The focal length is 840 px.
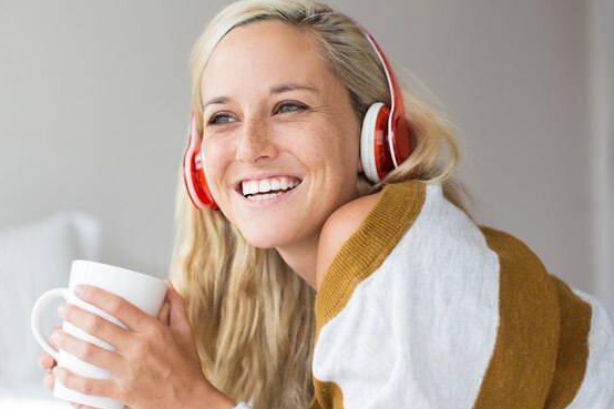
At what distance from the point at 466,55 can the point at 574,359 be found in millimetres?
2024

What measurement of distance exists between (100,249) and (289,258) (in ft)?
3.13

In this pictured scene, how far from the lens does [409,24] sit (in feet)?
8.76

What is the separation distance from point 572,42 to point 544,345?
270 cm

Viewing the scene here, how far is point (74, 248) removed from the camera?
1.83 m

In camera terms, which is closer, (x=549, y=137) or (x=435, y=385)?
(x=435, y=385)

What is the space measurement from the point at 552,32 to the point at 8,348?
7.89 ft

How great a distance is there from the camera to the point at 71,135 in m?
1.97

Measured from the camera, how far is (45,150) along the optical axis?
1.94 m

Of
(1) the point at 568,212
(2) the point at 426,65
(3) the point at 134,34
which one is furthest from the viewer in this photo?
(1) the point at 568,212

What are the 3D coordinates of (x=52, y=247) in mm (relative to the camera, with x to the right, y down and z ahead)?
(-535, 91, 1779)

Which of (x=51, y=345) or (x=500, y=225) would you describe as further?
(x=500, y=225)

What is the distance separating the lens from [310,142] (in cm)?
108

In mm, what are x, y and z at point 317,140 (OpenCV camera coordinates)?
(14, -83, 1086)

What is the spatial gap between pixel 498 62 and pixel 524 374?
2.27 meters

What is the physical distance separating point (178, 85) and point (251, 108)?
3.49 ft

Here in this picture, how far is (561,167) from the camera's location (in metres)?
3.28

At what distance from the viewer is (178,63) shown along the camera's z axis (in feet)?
6.89

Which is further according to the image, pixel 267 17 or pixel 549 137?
pixel 549 137

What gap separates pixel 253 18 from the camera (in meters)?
1.15

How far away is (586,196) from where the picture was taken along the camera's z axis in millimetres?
3403

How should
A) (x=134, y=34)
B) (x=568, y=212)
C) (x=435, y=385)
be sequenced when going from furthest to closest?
1. (x=568, y=212)
2. (x=134, y=34)
3. (x=435, y=385)

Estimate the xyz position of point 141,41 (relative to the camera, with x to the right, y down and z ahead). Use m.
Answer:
(-0.40, -0.40, 2.06)
